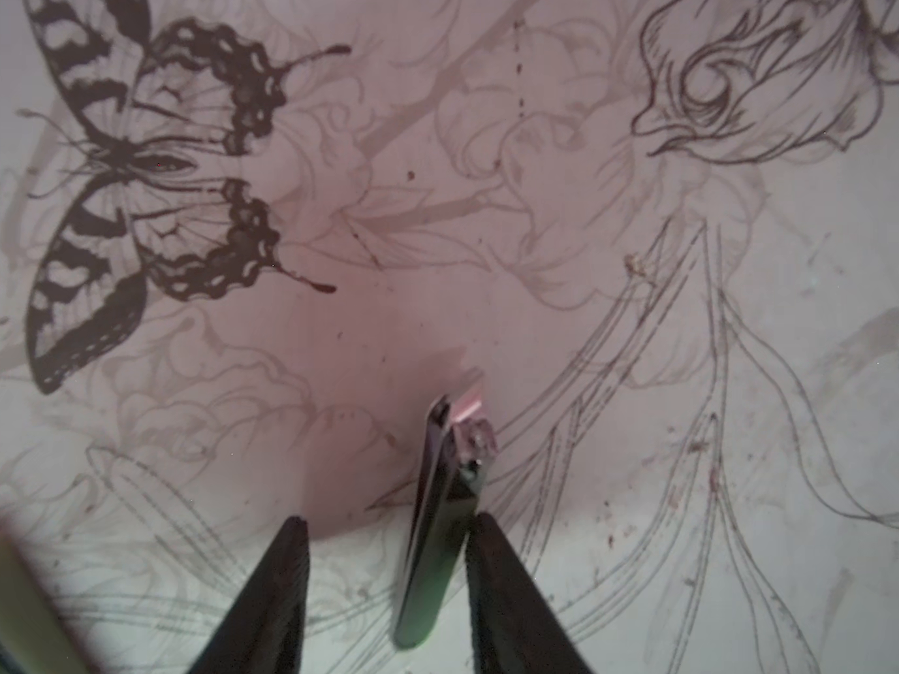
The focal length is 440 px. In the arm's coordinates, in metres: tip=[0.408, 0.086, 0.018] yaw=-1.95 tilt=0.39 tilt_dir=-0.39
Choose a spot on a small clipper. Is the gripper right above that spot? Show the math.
Small clipper: pixel (460, 449)
Going straight down, the gripper lands at: (390, 525)
Offset right in the image: about 0.015 m
Offset up in the image: about 0.020 m
Image right, in the arm's axes = (cos(yaw), sin(yaw)) = (cos(-1.95), sin(-1.95)) = (-0.370, -0.929)
Image up, in the arm's axes = (-sin(yaw), cos(yaw)) = (0.929, -0.370)
Move = offset right * image right + offset up * image up = 0.015 * (-0.370, -0.929) + 0.020 * (0.929, -0.370) = (0.013, -0.021) m
New position = tip + move = (0.408, 0.086) + (0.013, -0.021) = (0.421, 0.065) m
Length of the move = sqrt(0.013^2 + (-0.021)^2) = 0.025 m
Lined up (within 0.02 m)? 0.025 >= 0.02, so no
